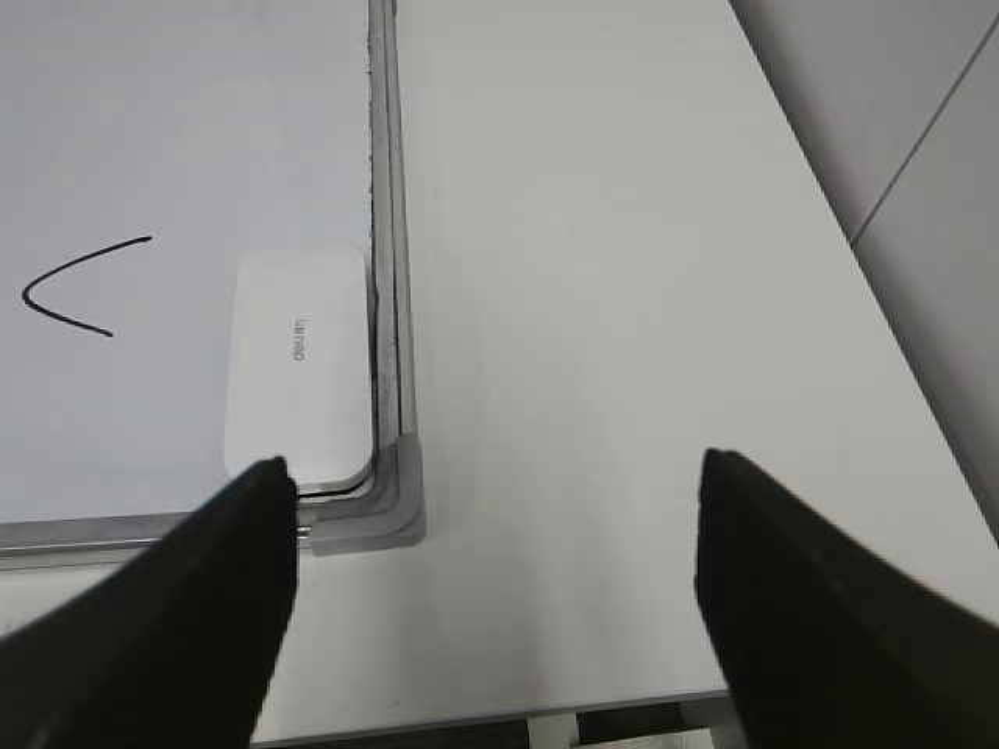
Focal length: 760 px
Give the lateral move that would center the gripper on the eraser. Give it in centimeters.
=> left by 8.2
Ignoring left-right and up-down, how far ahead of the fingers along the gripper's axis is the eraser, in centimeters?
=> 20.3
